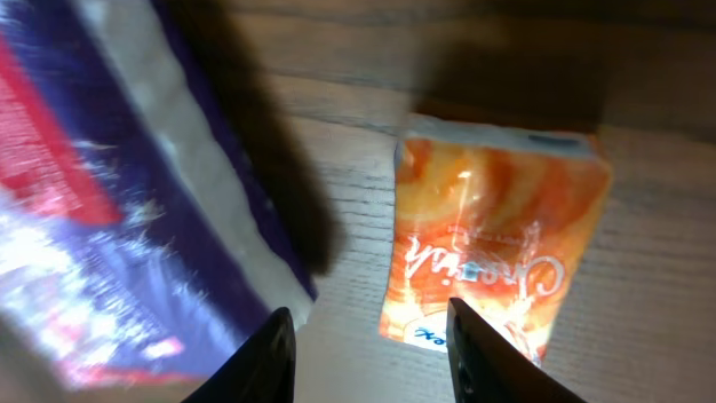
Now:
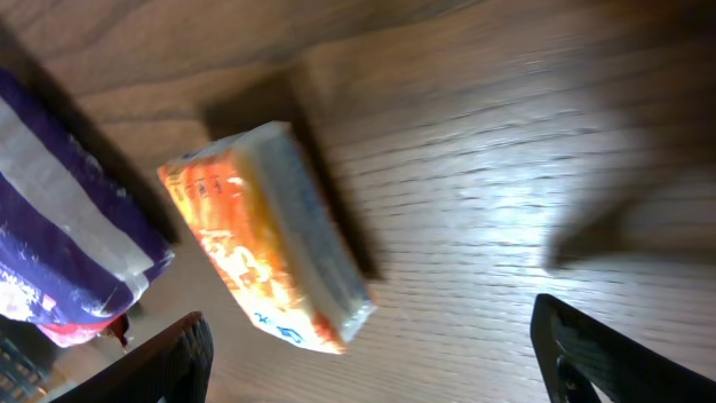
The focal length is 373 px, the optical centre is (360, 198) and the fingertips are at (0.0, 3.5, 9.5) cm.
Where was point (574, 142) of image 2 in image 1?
out of view
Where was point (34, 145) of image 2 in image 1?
[201, 127]
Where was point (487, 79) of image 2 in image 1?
out of view
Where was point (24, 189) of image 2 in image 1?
[196, 190]
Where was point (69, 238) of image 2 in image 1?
[239, 267]
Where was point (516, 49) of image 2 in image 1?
out of view
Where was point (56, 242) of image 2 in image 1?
[230, 272]
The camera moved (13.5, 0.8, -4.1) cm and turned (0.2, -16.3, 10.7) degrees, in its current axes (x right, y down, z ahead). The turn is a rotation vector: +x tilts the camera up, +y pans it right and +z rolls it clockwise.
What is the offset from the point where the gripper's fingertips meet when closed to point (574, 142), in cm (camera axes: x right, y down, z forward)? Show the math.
In image 1: out of view, so can't triangulate
Depth ≈ 8.3 cm
Right of the camera = (x - centre x) × depth / focal length = (574 - 360) × 8.3 / 373 = 4.8 cm
Down from the camera = (y - centre y) × depth / focal length = (142 - 198) × 8.3 / 373 = -1.2 cm
Offset = (right, down, depth) - fingertips = (4.8, -1.2, 8.3) - (0.0, 3.5, 9.5) = (4.8, -4.7, -1.2) cm
Would closing now pinch that exact spot? no
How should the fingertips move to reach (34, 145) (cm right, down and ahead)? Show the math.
In image 1: (201, 127)
Lens distortion: small
Corrected for the turn = (201, 127) rotated by (-0.2, 16.3, -10.7) degrees = (306, 153)
Shift in x = 306 - 34 = 272 px
Pixels from centre = 306 - 360 = -54 px
Depth = (focal length × move right - pixels from centre × move ahead) / shift = (373 × 13.5 - (-54) × (-4.1)) / 272 = (5035.5 - 221.4) / 272 = 4814.1 / 272 = 17.7 cm
Right of the camera ≈ -15.7 cm
Down from the camera ≈ -2.5 cm
Offset = (right, down, depth) - fingertips = (-15.7, -2.5, 17.7) - (0.0, 3.5, 9.5) = (-15.7, -6.0, 8.2) cm
Would closing now pinch that exact spot? no
